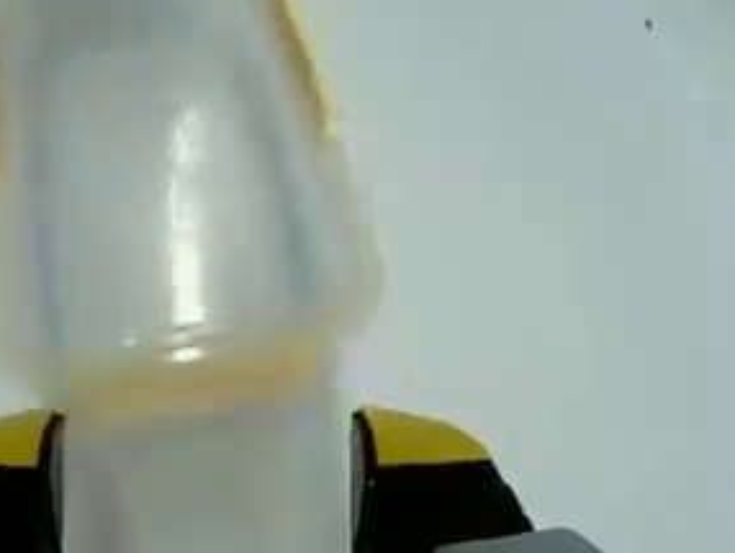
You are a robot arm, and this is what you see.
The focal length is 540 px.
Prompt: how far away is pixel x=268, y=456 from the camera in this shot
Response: The camera is 19.8 centimeters from pixel x=268, y=456.

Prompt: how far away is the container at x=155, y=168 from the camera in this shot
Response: The camera is 22.1 centimeters from the container at x=155, y=168.

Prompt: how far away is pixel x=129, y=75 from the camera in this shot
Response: The camera is 23.1 centimeters from pixel x=129, y=75.

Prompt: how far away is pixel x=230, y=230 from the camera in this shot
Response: The camera is 22.2 centimeters from pixel x=230, y=230.

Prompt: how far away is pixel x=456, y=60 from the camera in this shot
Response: The camera is 28.9 centimeters from pixel x=456, y=60.

